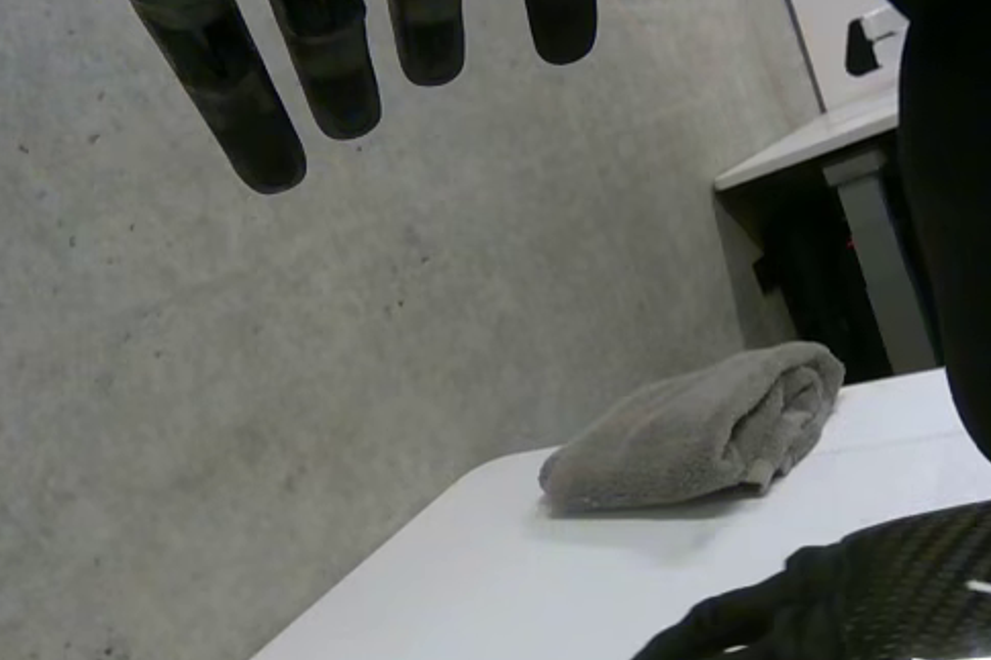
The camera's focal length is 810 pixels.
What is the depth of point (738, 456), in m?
0.564
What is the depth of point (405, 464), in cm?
86.9
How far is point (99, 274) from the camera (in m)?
0.641
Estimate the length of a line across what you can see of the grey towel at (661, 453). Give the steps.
Physical size ≈ 25.6 cm
Opposite edges: (546, 495), (838, 391)
Size in the image = sqrt((838 - 546)^2 + (495 - 391)^2) = 310 px
